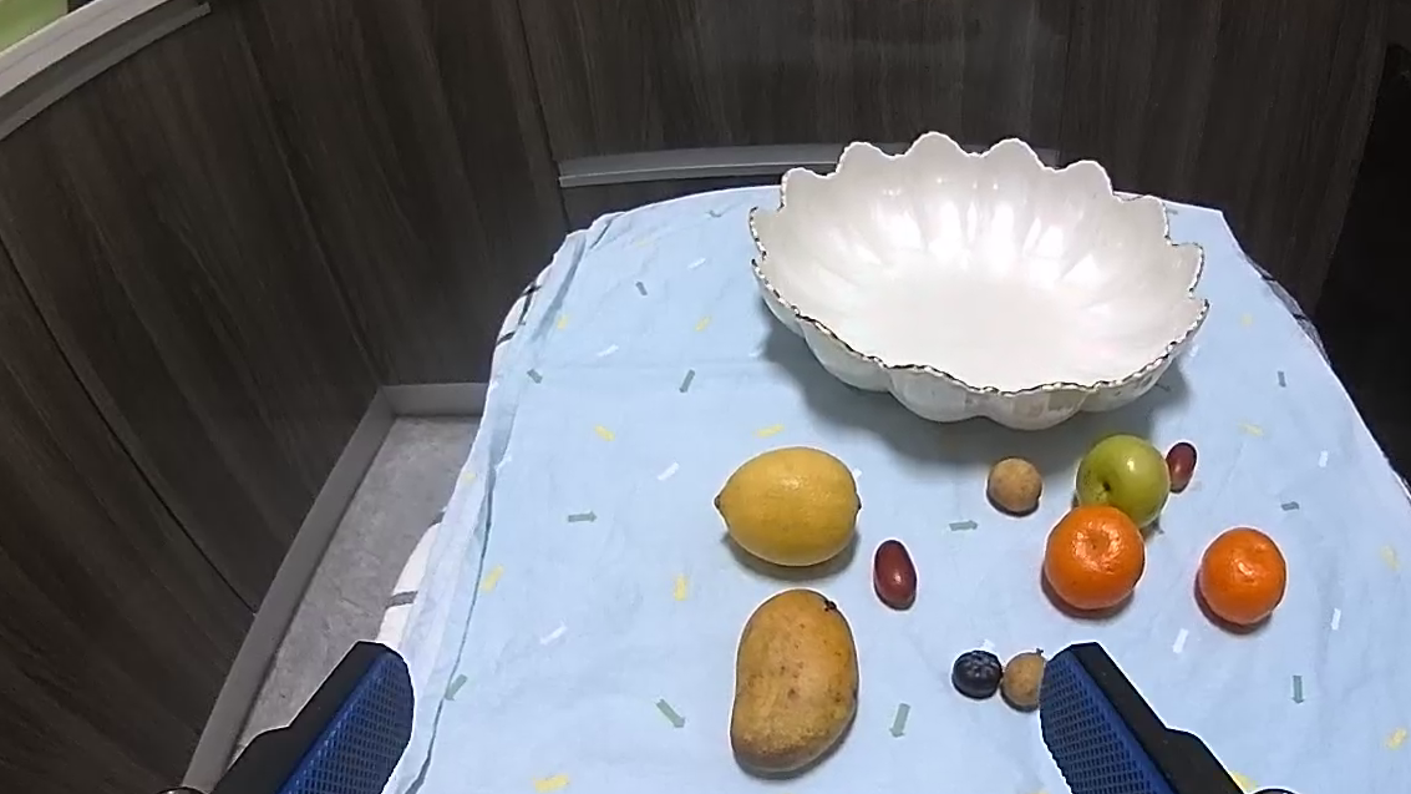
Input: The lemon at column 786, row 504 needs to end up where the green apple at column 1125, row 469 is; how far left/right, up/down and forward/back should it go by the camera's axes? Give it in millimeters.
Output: 161 mm to the right, 14 mm up and 3 mm back
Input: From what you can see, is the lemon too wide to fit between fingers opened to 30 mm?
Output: yes
